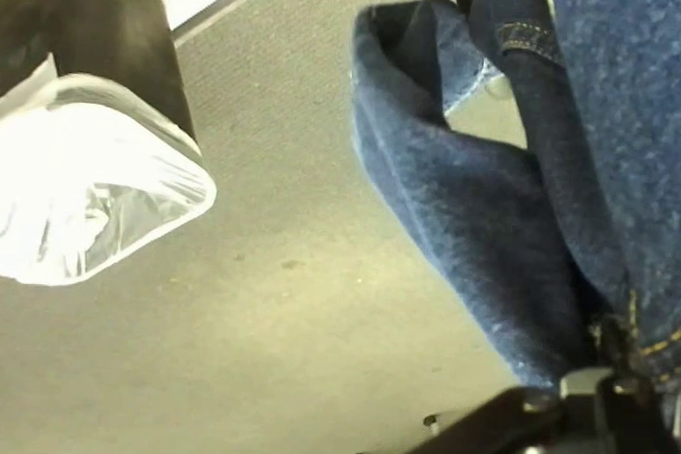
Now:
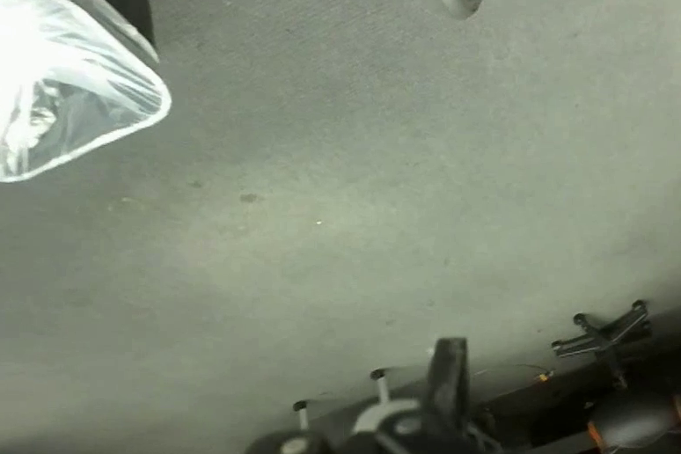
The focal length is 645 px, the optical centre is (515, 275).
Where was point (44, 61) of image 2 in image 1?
[94, 166]
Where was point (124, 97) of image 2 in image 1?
[172, 191]
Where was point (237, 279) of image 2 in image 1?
[285, 343]
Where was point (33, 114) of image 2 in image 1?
[87, 217]
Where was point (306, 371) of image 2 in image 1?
[358, 425]
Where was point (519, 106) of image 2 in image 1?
hidden
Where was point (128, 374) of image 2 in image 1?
[187, 445]
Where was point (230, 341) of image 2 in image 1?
[283, 404]
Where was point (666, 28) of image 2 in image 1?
out of view
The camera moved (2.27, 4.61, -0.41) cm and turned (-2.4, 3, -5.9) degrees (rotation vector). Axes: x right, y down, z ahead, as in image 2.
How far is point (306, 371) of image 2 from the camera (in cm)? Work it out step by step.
Same point in image 1: (358, 425)
Lens distortion: small
With the camera's turn undone = (358, 425) rotated by (2.4, -3, 5.9) degrees = (310, 380)
Shift in y = 380 − 371 = 9 px, too small to triangulate
Depth by eye ≈ 345.3 cm
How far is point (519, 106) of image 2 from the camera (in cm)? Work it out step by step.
Same point in image 1: hidden, so can't triangulate
Depth by eye ≈ 211.8 cm
